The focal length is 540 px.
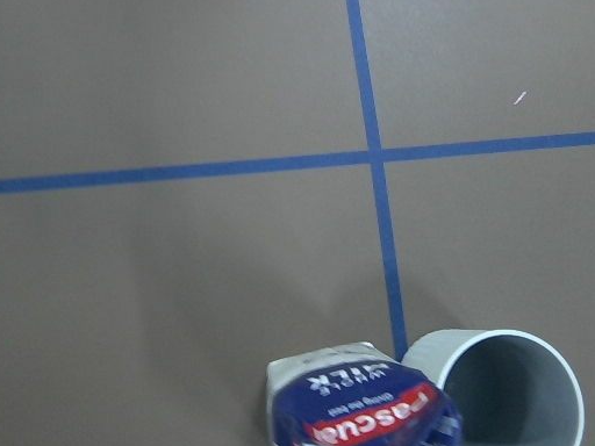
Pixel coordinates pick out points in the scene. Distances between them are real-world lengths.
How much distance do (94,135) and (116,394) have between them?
0.586 feet

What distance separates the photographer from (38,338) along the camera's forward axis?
0.37m

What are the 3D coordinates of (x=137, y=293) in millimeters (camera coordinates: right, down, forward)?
(-108, 48, 374)

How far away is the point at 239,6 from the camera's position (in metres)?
0.41

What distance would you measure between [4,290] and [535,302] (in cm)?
36.9

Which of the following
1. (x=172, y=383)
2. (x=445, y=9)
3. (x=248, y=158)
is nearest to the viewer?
(x=172, y=383)

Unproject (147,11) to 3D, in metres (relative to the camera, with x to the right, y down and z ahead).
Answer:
(-0.112, -0.158, 0.404)

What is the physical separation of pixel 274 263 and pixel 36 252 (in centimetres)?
16.1

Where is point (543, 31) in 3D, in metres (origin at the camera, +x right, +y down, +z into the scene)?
(0.196, -0.153, 0.420)

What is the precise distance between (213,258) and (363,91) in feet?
0.55

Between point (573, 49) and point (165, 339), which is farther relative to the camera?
point (573, 49)

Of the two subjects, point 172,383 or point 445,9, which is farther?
point 445,9

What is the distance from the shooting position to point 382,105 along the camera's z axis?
0.40 metres

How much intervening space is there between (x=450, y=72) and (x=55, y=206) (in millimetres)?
305

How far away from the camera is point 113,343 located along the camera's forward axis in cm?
36.8

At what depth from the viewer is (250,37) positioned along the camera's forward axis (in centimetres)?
40.6

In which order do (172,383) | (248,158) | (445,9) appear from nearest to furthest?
(172,383) < (248,158) < (445,9)

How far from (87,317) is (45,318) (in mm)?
27

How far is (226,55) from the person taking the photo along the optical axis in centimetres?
40.2

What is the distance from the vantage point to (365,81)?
0.41m

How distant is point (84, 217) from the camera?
0.38 m

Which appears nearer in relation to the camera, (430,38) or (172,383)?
(172,383)

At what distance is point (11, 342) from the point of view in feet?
1.20
